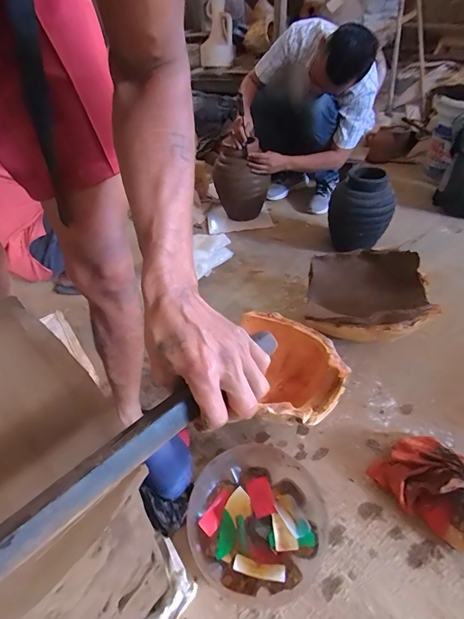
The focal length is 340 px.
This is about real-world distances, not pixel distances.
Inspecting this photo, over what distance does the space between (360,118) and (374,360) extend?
94.1 centimetres

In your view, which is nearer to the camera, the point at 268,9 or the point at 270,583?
the point at 270,583

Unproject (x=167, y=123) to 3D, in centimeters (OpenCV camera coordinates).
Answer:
(-5.9, -17.1, 31.4)

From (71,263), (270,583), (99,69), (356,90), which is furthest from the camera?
(356,90)

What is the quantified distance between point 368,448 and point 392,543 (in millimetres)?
185

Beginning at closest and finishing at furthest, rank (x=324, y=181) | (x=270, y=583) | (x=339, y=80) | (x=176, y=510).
(x=270, y=583) → (x=176, y=510) → (x=339, y=80) → (x=324, y=181)

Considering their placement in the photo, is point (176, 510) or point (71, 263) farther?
point (176, 510)

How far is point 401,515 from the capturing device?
674 mm

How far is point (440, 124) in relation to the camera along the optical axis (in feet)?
5.54

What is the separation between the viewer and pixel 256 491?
0.71 meters

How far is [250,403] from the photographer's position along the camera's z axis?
297mm

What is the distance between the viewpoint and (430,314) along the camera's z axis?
0.88 metres

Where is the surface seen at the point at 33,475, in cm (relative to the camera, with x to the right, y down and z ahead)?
(-19.6, 16.3, 33.4)

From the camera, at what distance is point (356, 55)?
104.3 centimetres

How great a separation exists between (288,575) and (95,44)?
0.86 meters

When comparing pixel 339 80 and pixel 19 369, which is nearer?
pixel 19 369

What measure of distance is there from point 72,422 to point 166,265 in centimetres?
21.0

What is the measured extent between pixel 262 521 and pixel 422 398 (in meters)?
0.56

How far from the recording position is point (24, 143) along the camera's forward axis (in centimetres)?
42.2

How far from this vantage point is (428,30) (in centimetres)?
180.2

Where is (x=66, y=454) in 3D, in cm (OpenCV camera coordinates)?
(-17.0, 15.0, 35.0)

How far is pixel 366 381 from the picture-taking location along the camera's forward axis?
92.0 cm

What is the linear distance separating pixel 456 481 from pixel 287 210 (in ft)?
4.65
